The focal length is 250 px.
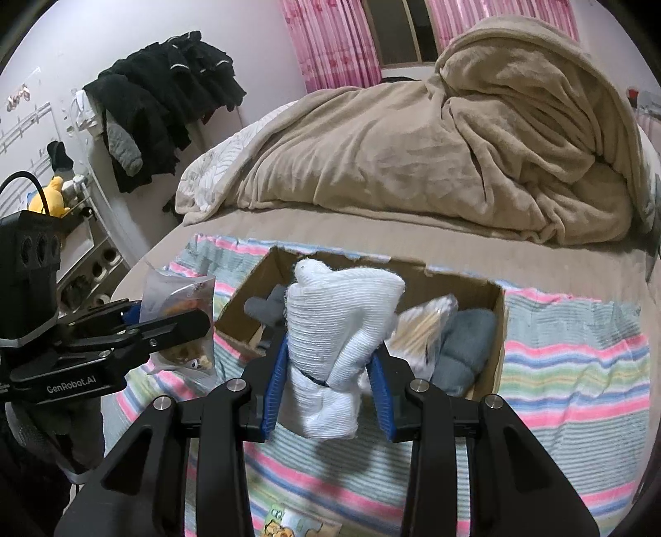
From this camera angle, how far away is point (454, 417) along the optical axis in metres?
0.063

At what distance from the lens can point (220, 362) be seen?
0.885 feet

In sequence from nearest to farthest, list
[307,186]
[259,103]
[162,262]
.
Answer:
[307,186] < [162,262] < [259,103]

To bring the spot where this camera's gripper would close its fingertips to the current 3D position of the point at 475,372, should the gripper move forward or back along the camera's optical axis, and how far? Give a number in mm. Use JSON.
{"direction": "forward", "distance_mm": 33}

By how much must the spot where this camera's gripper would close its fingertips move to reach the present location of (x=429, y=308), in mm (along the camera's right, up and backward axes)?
(81, 6, -63)

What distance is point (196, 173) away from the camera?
73.7 centimetres

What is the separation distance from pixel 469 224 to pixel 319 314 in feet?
1.307

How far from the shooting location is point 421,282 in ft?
0.753

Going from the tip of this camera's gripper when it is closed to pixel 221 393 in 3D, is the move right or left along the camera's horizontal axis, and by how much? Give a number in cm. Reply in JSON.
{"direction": "left", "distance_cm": 3.6}

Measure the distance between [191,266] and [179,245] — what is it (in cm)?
23.7

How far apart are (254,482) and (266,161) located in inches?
24.22

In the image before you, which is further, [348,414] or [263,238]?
[263,238]

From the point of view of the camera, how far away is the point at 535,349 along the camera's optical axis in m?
0.196

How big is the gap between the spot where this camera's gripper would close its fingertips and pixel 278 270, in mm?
200

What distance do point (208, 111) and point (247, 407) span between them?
1.861m

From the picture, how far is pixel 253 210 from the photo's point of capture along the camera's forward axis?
628 mm

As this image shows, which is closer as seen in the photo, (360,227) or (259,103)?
(360,227)

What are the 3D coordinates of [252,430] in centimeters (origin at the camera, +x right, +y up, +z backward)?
(-2.2, -4.8, -6.3)

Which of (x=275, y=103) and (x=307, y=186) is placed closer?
(x=307, y=186)

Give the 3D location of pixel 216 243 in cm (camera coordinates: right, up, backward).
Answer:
(-20.8, 5.3, -45.0)

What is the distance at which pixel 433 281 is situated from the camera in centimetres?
22.2

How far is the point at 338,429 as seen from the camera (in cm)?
9.9

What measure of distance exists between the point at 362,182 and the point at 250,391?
0.431 meters

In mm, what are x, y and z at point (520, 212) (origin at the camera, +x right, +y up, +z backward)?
(313, 94, -317)

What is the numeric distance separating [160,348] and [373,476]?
0.624 feet

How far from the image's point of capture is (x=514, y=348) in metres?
0.197

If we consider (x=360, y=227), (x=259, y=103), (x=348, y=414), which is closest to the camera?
(x=348, y=414)
